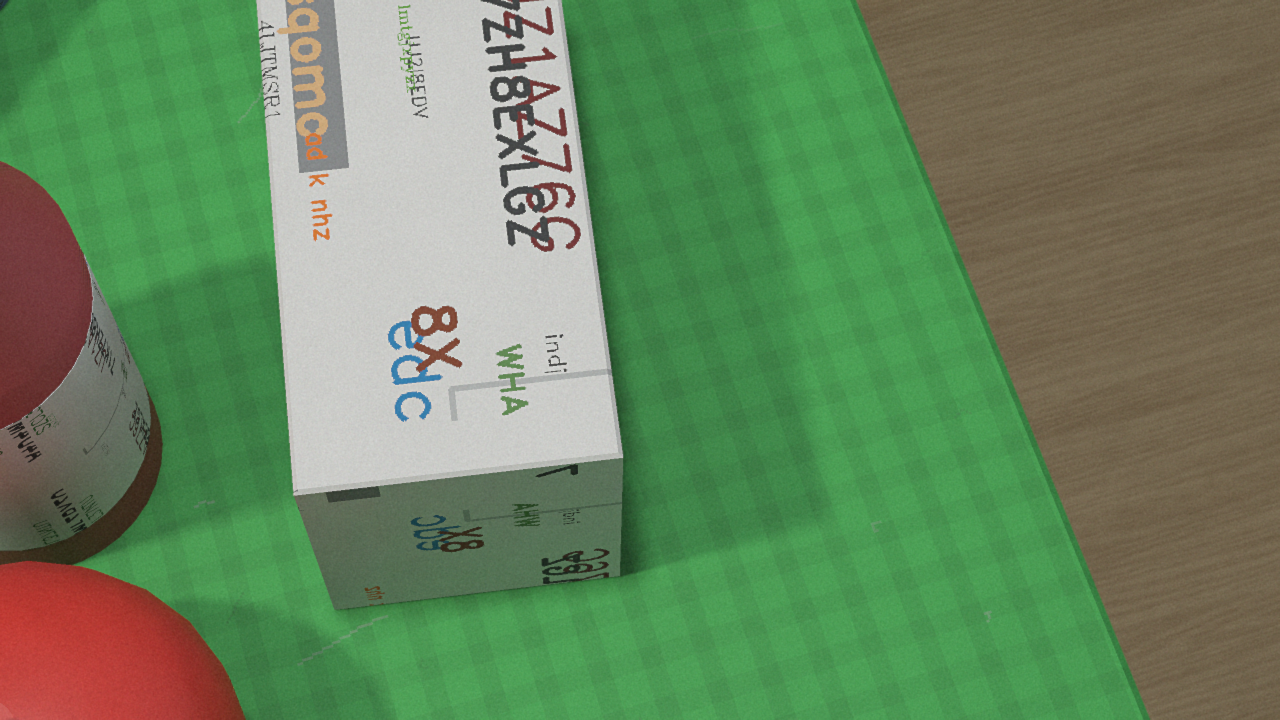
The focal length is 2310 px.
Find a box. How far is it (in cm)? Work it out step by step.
Location: (438, 298)
Edge pixels: (280, 306), (599, 282)
Apparent size = sqrt((599 - 280)**2 + (306 - 282)**2) = 320 px
Physical size ~ 5.9 cm
Distance = focal length * physical size / apparent size = 2310 * 5.9 / 320 = 42.6 cm
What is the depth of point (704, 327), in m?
0.505
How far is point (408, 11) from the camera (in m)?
0.453
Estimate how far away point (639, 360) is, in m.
0.502
